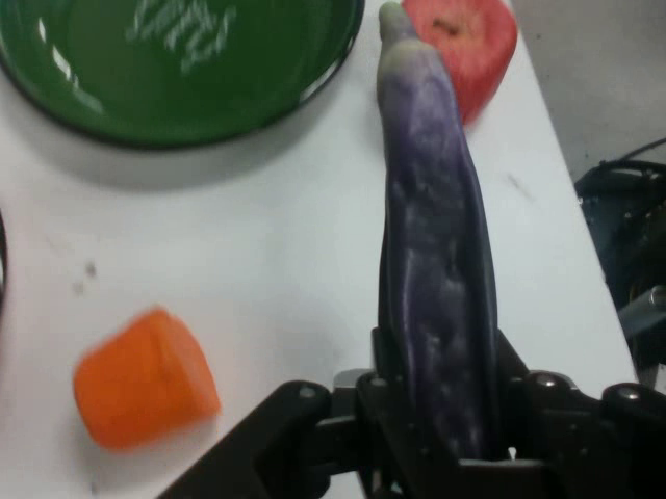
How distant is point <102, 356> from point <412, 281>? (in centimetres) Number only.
18.0
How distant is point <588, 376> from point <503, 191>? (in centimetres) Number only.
11.2
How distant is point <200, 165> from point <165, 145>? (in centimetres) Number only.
2.4
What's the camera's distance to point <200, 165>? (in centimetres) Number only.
37.0
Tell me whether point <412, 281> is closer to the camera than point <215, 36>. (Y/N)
Y
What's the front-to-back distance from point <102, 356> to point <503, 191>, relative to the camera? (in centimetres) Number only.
8.4
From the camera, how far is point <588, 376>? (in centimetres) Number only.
33.2
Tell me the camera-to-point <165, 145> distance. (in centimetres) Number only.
35.4
